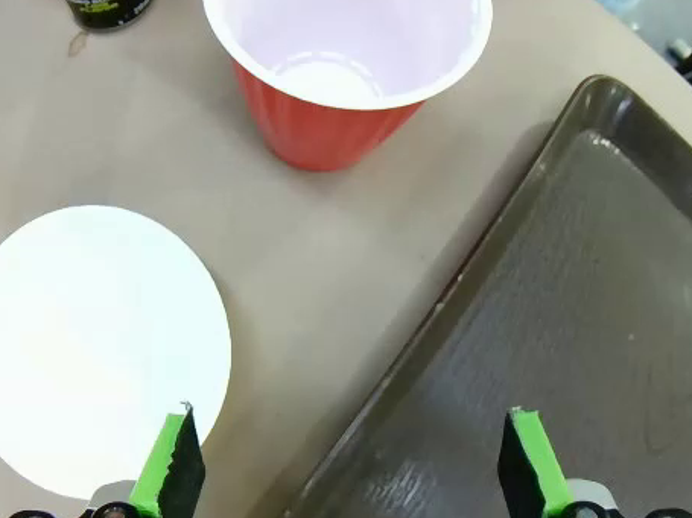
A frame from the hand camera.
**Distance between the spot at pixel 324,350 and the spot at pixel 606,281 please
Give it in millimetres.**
Approx. 152 millimetres

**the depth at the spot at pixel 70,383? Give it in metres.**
Approx. 0.198 metres

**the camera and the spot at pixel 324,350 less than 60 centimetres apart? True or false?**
True

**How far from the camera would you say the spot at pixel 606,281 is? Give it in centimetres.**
Approx. 27.1 centimetres

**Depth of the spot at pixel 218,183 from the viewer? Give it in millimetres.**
Approx. 256 millimetres

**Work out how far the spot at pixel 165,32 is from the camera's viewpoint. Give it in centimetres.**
Approx. 26.6 centimetres

